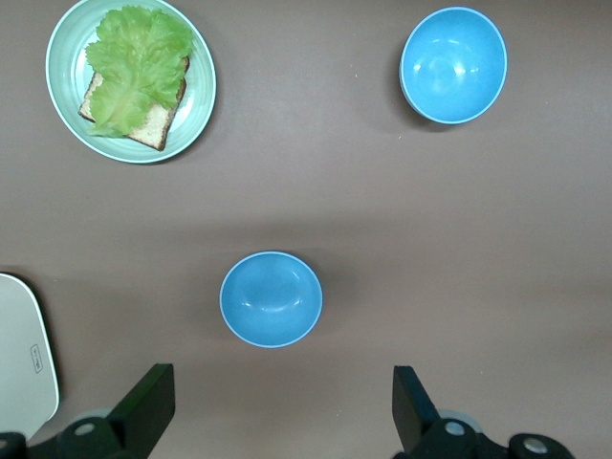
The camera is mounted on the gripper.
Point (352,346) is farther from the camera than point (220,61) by 0.09 m.
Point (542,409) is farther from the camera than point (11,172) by 0.14 m.
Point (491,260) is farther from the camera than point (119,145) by 0.08 m.
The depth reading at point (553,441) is 0.10 m.
